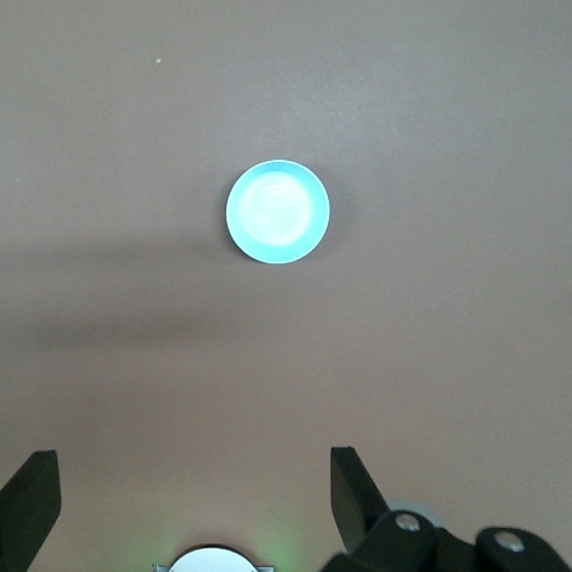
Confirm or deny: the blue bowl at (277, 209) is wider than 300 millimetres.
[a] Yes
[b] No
b

